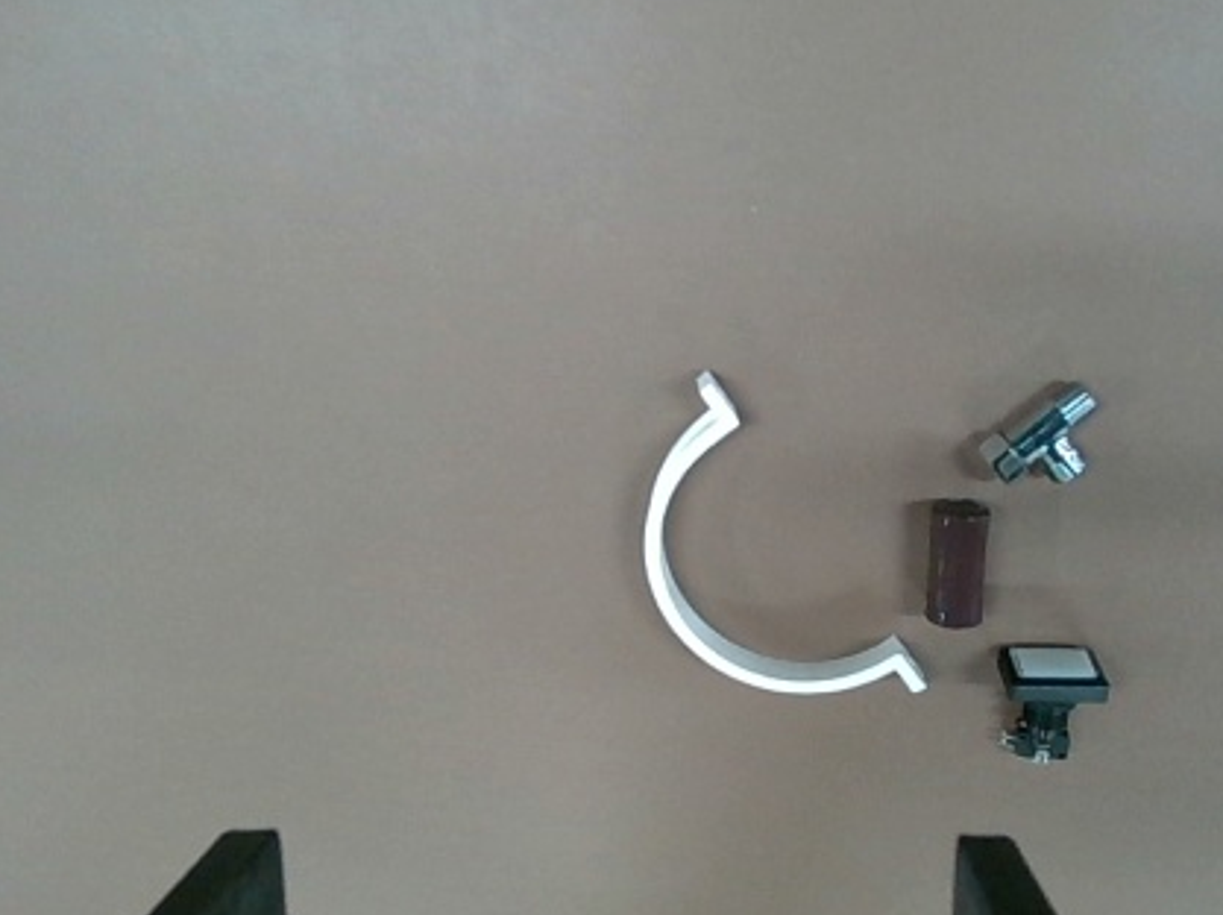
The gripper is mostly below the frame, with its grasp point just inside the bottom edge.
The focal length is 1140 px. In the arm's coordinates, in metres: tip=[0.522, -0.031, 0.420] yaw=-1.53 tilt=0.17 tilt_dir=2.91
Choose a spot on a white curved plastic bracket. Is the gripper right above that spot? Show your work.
White curved plastic bracket: at (717, 649)
Spot straight below the gripper: (705, 390)
Gap right in the picture ≈ 0.004 m
Gap up in the picture ≈ -0.137 m
Picture right, in the arm's axes = (cos(yaw), sin(yaw)) = (cos(-1.53), sin(-1.53)) = (0.041, -0.999)
Picture up, in the arm's axes = (-sin(yaw), cos(yaw)) = (0.999, 0.041)
Move = gap right × picture right + gap up × picture up = 0.004 × (0.041, -0.999) + (-0.137) × (0.999, 0.041) = (-0.137, -0.010) m
New position = tip + move = (0.522, -0.031) + (-0.137, -0.010) = (0.385, -0.041) m
Distance to move = √((-0.137)² + (-0.010)²) = 0.137 m
Lined up (within 0.02 m)? 0.137 ≥ 0.02, so no
